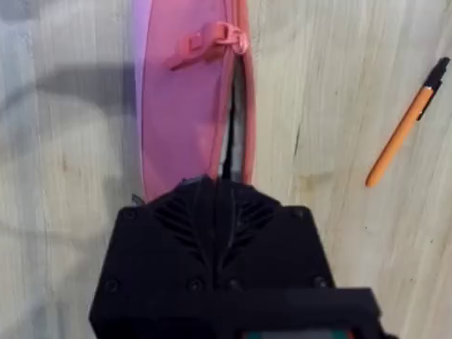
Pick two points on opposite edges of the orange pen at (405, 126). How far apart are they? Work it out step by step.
Physical size ≈ 14.7 cm
Edges: (369, 187), (448, 57)
Size in the image = √((448 − 369)² + (187 − 57)²) = 152 px
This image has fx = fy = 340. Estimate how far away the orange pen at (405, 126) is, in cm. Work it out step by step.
Distance from the camera = focal length × physical size ÷ size in the image = 340 × 14.7 ÷ 152 = 32.9 cm
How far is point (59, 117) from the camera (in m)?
0.277
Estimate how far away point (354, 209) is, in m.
0.371
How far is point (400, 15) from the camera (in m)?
0.320
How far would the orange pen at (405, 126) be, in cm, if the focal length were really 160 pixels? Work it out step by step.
Distance from the camera = focal length × physical size ÷ size in the image = 160 × 14.7 ÷ 152 = 15.5 cm
